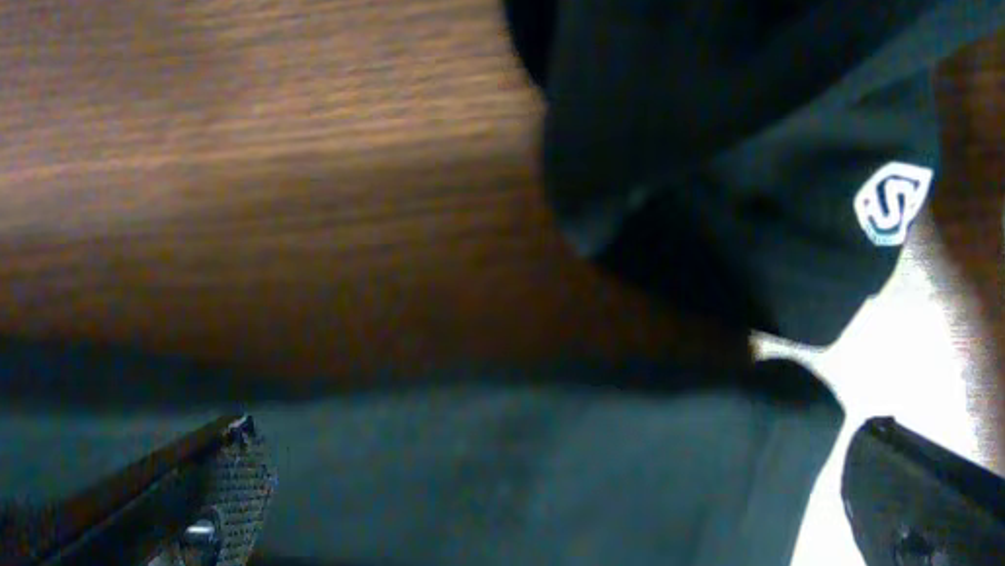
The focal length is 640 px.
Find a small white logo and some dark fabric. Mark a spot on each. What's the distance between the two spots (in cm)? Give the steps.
Small white logo: at (892, 194), depth ≈ 12.4 cm
Dark fabric: at (740, 2), depth ≈ 12.1 cm
Gap across the image ≈ 4.8 cm
Depth gap = 12.4 - 12.1 = 0.3 cm
Distance = √(gap across the image² + depth gap²) = √(4.8² + 0.3²) = 4.8 cm
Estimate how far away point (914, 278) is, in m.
0.14
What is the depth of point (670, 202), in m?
0.13
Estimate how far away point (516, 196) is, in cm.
14.6
